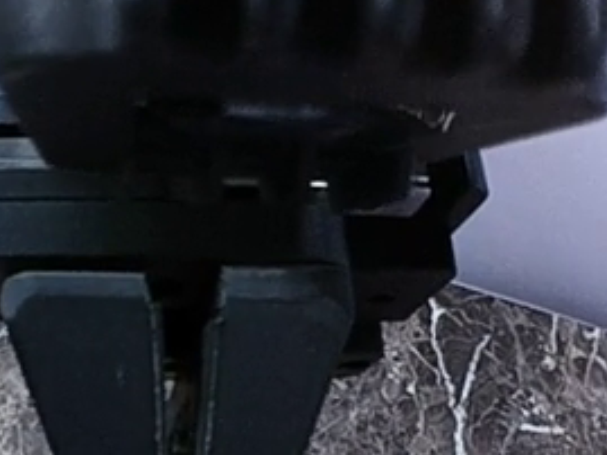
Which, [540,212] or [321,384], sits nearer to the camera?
[321,384]

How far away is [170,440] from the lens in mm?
101

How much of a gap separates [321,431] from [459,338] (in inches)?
6.18

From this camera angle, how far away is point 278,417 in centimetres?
10.0

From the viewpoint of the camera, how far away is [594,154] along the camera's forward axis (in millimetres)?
613

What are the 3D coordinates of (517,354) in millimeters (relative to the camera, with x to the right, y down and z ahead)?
(176, 99, 609)

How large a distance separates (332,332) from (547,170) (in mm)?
567

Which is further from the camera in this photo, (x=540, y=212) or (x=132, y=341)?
(x=540, y=212)

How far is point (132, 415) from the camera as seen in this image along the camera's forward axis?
3.71 inches

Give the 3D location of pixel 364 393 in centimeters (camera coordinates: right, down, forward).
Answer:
(4.5, 11.7, 54.2)

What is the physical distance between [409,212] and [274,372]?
0.138 feet

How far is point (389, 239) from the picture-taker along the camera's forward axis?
130 millimetres

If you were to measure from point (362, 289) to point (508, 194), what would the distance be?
1.767 ft

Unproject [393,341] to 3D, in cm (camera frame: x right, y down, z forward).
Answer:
(7.0, 8.6, 58.7)

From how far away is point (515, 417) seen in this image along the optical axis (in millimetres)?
557

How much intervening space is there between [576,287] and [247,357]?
648 millimetres

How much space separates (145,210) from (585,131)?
56.6 cm

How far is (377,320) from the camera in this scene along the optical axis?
0.15 m

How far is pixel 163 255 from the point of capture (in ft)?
0.33

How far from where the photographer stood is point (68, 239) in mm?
97
